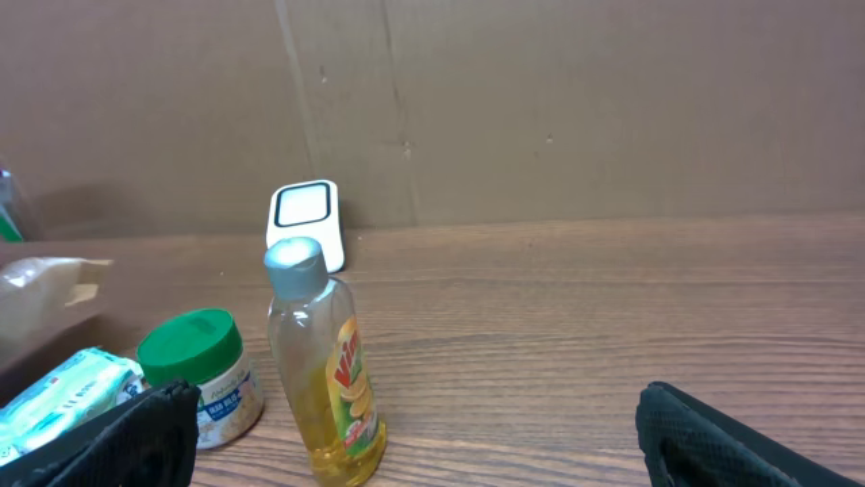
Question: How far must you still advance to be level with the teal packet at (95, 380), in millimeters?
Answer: Approximately 170 mm.

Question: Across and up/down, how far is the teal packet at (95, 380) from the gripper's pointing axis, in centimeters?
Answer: It's 24.2 cm to the left and 15.1 cm down.

